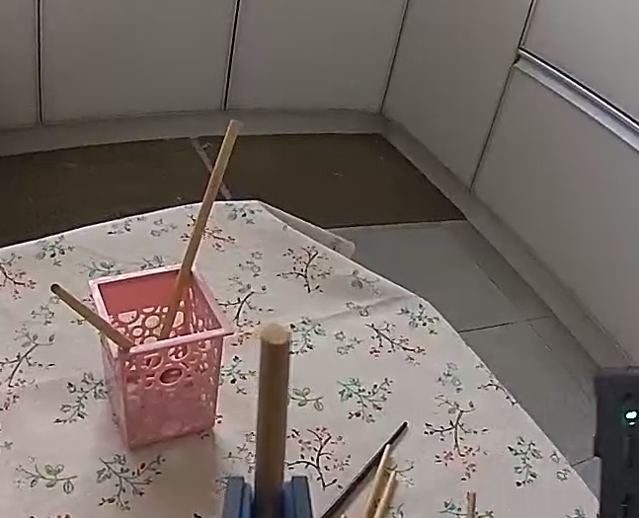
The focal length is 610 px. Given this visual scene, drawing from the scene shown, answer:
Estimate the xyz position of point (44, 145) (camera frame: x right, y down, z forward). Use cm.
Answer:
(-58.2, -26.1, 120.8)

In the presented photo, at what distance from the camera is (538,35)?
100.4 cm

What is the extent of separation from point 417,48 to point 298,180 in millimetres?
420

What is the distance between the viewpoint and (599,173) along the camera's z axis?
931 millimetres

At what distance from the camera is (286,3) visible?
1.229 meters

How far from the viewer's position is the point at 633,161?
0.862 metres

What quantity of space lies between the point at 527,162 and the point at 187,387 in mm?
877

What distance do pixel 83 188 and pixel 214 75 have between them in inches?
14.92

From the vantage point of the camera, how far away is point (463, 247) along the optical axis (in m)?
1.227

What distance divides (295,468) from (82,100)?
1.018 metres

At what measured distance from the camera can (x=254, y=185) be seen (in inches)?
49.57

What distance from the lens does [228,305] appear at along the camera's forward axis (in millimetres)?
541

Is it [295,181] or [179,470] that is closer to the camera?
[179,470]

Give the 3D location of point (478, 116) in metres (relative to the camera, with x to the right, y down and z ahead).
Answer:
(0.323, -0.294, 1.191)

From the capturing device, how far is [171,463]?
40.0 centimetres

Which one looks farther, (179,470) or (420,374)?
(420,374)

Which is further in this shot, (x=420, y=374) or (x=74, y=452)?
(x=420, y=374)

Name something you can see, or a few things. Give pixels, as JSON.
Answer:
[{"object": "upright bamboo chopstick", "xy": [270, 412]}]
